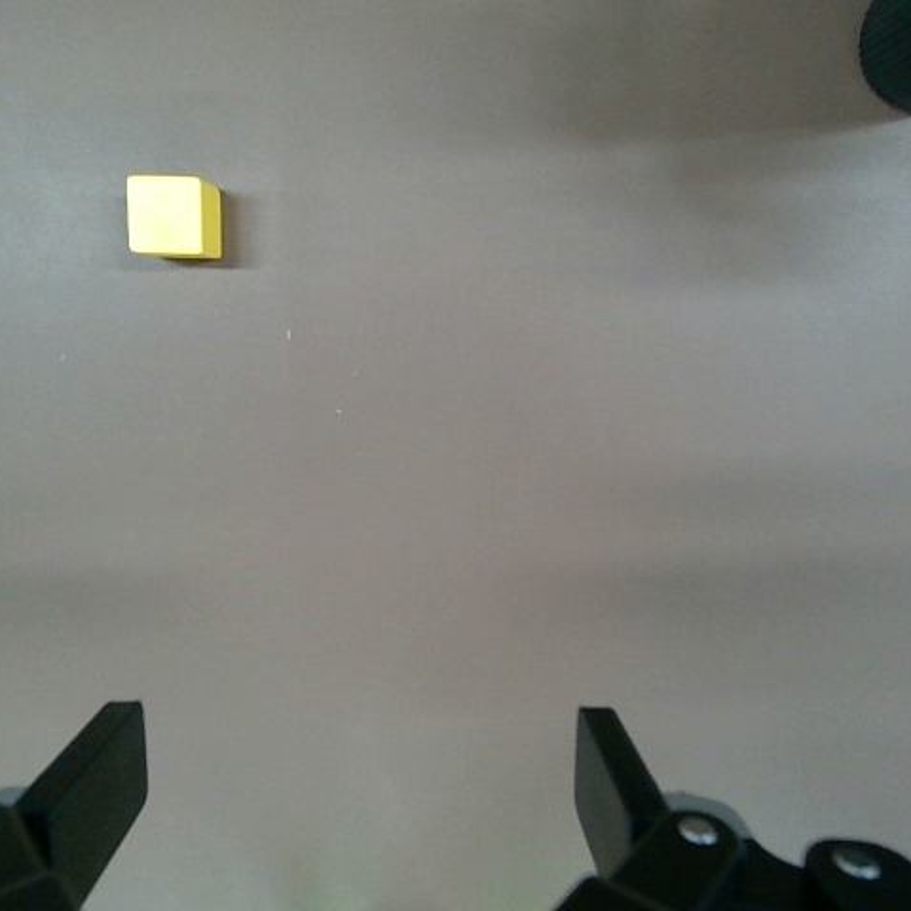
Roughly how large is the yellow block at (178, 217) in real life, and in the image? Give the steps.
Actual size ≈ 6.2 cm
Edge pixels: (128, 217), (221, 217)
Apparent size = 221 - 128 = 93 px
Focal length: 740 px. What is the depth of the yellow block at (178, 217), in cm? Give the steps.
Distance = focal length · actual size / apparent size = 740 · 6.2 / 93 = 49.3 cm
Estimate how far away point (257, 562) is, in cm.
58.2
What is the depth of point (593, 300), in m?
0.54
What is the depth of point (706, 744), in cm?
60.5
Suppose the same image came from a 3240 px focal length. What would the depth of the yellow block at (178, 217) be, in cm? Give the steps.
Distance = focal length · actual size / apparent size = 3240 · 6.2 / 93 = 216.0 cm
